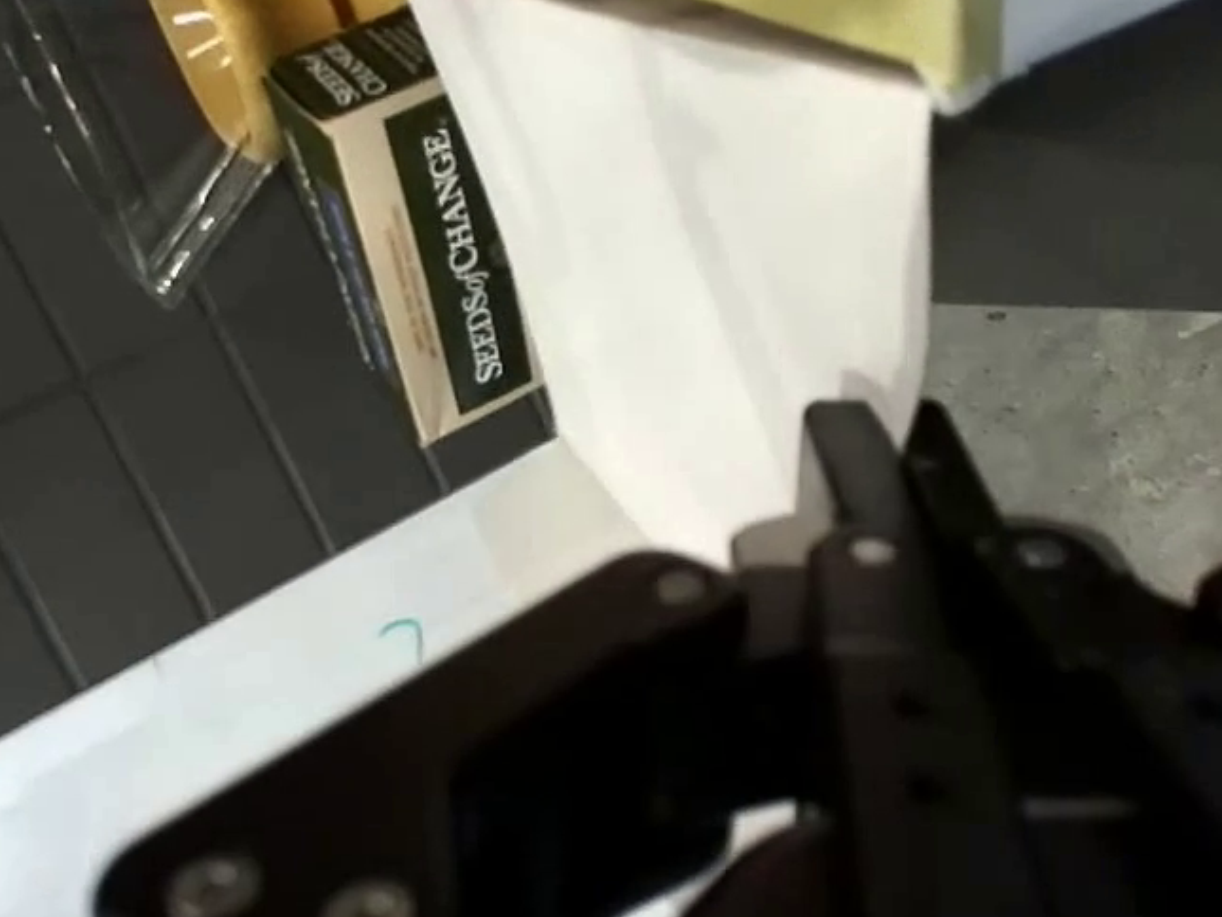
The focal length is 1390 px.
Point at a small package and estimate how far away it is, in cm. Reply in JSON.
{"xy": [370, 124], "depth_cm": 30.0}
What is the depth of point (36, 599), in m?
0.476
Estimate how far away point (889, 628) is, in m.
0.114
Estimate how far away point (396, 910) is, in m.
0.086
